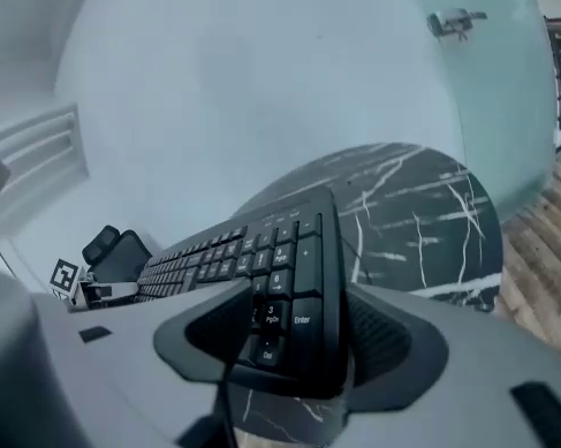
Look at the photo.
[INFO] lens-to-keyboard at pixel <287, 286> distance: 110 millimeters
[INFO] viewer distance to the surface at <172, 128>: 739 millimeters
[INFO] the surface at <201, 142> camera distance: 763 millimeters
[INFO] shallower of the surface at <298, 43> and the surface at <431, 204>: the surface at <431, 204>
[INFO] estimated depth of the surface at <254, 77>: 546 millimeters
